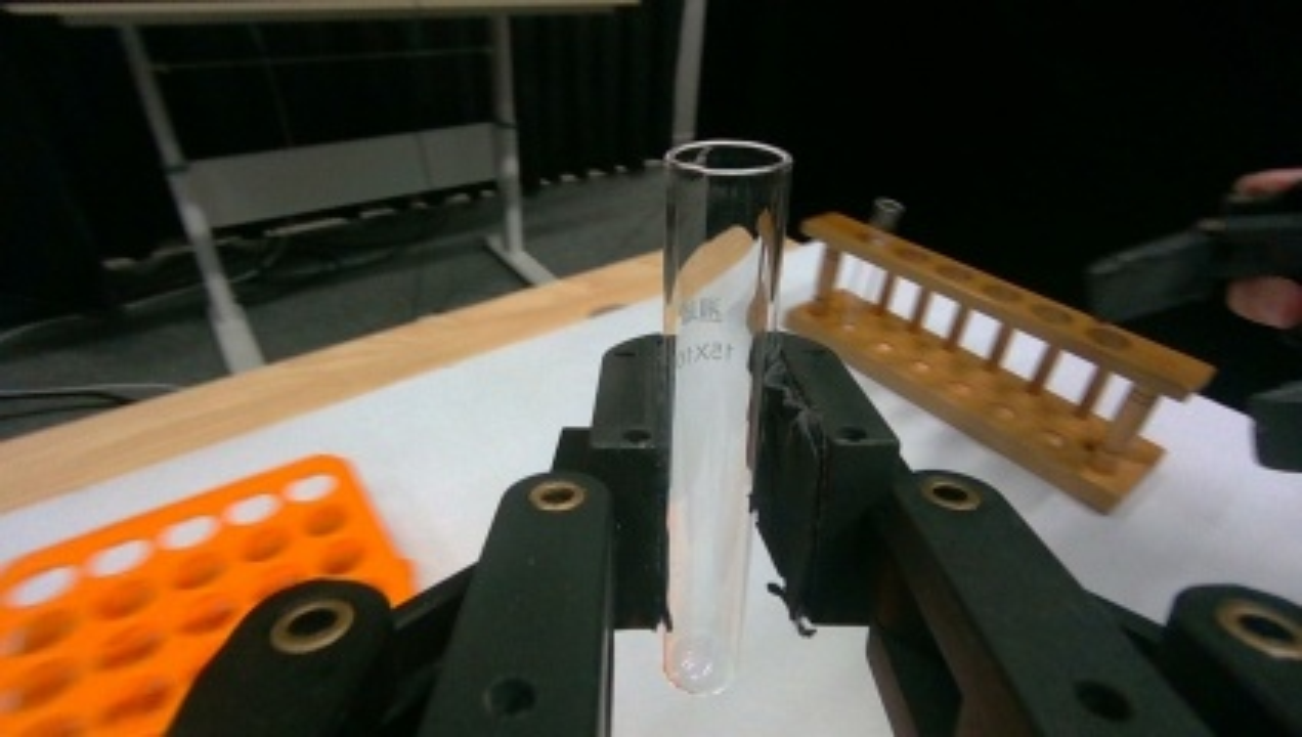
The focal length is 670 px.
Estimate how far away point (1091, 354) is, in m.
0.341
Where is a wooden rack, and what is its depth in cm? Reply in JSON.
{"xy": [1079, 446], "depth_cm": 38.3}
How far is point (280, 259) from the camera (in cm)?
186.7
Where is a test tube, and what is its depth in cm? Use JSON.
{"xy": [729, 351], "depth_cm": 7.8}
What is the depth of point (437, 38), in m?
1.828
